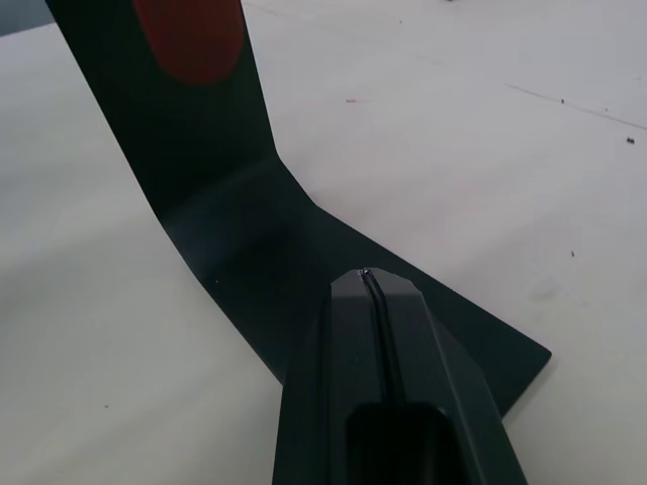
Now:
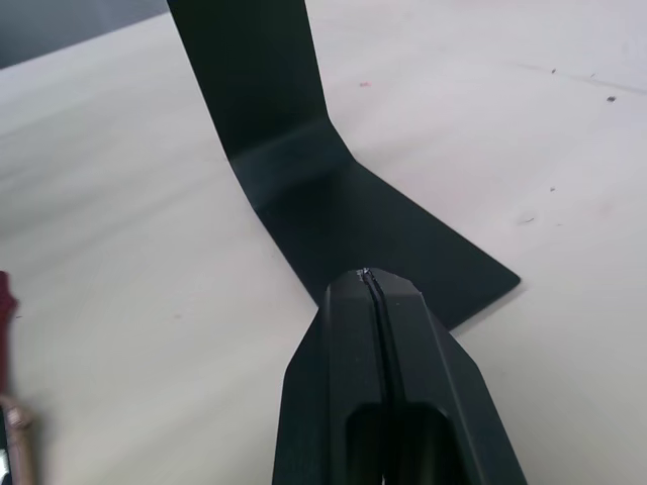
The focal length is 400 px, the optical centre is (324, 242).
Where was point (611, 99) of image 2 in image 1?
[629, 141]
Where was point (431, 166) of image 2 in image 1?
[430, 211]
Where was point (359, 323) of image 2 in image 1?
on the gripper
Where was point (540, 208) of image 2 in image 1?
[563, 279]
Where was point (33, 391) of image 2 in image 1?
out of view
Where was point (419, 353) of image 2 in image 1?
on the gripper
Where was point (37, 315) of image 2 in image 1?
out of view
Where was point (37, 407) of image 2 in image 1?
out of view
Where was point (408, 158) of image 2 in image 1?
[403, 199]
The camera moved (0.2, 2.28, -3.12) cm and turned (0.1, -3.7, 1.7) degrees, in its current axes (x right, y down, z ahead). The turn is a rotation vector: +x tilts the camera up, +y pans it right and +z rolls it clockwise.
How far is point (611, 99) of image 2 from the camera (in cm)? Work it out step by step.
In image 1: (629, 141)
Lens distortion: small
Corrected for the turn = (629, 141) rotated by (-0.1, 3.7, -1.7) degrees = (668, 126)
Disparity in x = 668 - 611 = 57 px
Pixels from centre = 668 - 324 = 344 px
Depth = (focal length * move right - pixels from centre * move ahead) / disparity = (400 * 0.2 - 344 * (-3.12)) / 57 = (80 - (-1073.28)) / 57 = 1153.28 / 57 = 20.2 cm
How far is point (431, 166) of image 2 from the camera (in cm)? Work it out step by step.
In image 1: (430, 211)
Lens distortion: small
Corrected for the turn = (430, 211) rotated by (-0.1, 3.7, -1.7) degrees = (457, 208)
Disparity in y = 208 - 166 = 42 px
Pixels from centre = 208 - 242 = -34 px
Depth = (focal length * move down - pixels from centre * move ahead) / disparity = (400 * 2.28 - (-34) * (-3.12)) / 42 = (912 - 106.08) / 42 = 805.92 / 42 = 19.2 cm
